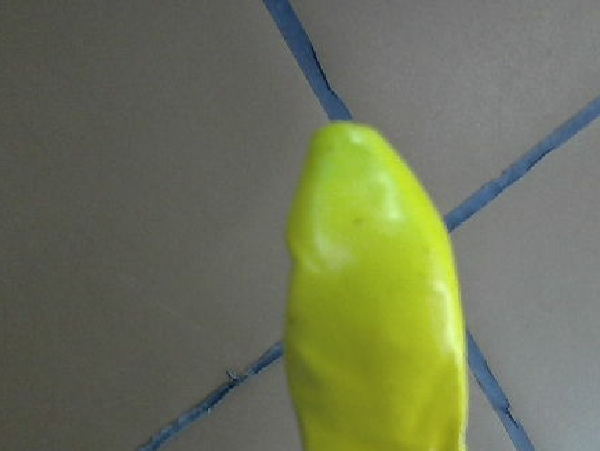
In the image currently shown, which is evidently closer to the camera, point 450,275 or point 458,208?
point 450,275

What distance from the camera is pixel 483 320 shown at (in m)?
0.354

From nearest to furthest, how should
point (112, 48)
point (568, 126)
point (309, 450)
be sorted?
point (309, 450) < point (112, 48) < point (568, 126)

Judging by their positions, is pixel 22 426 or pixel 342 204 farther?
pixel 22 426

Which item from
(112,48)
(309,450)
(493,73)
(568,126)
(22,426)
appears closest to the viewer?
(309,450)

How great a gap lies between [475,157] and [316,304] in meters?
0.210

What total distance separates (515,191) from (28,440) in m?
0.267

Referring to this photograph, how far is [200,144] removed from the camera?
283mm

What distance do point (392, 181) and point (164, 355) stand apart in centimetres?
18.2

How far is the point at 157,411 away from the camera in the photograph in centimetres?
30.7

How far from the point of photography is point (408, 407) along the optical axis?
0.446 feet

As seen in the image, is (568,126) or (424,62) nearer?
(424,62)

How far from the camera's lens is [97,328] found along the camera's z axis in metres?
0.289

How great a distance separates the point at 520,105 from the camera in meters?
0.328

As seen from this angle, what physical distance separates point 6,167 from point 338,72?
0.146 m

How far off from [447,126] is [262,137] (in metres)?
0.095

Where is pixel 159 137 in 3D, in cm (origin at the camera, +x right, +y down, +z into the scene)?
(-5.9, -3.7, 27.7)

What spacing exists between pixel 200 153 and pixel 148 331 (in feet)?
0.278

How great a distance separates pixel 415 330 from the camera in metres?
0.139

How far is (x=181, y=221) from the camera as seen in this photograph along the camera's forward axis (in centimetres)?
28.9

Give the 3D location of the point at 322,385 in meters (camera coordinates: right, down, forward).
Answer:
(0.005, 0.035, 0.139)

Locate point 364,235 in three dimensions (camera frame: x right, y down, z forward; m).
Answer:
(0.015, 0.002, 0.147)

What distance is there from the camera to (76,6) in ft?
0.838
